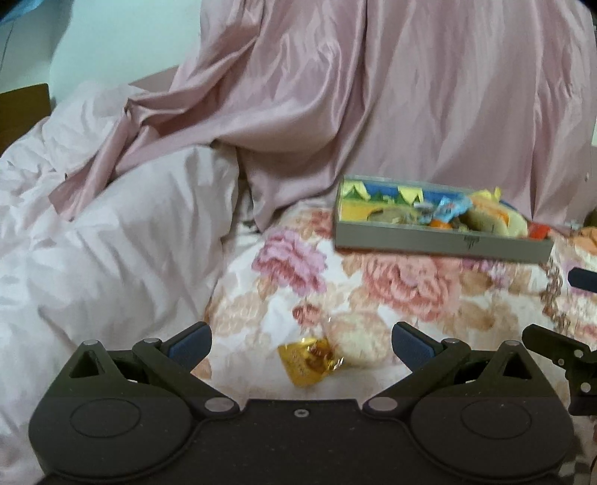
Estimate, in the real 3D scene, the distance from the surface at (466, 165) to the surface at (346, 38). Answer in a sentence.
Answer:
I get 40.1 cm.
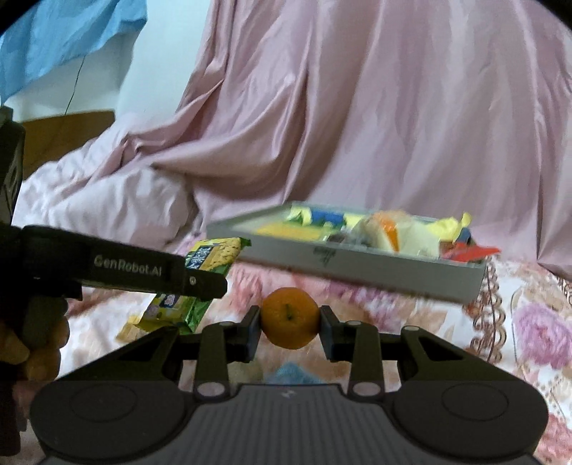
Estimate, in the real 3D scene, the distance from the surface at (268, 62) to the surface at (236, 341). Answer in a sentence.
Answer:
I get 63.2 cm.
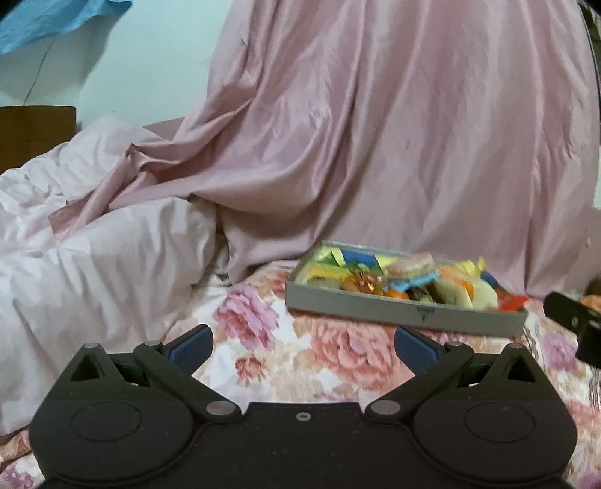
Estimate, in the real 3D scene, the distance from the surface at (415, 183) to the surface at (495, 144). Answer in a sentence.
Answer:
I get 22.6 cm.
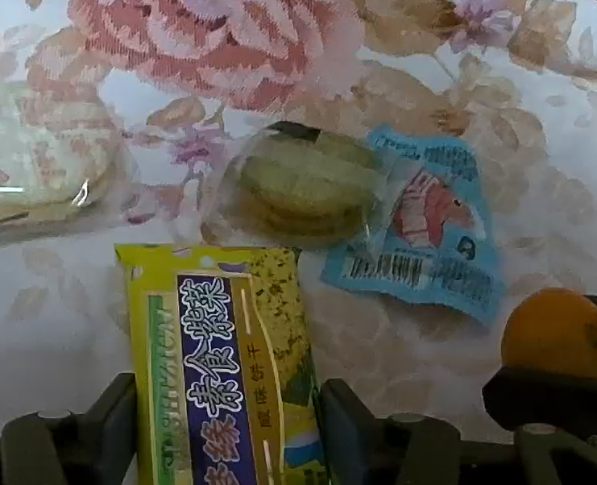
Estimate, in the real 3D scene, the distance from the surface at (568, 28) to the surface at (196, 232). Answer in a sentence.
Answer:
I get 24.4 cm.
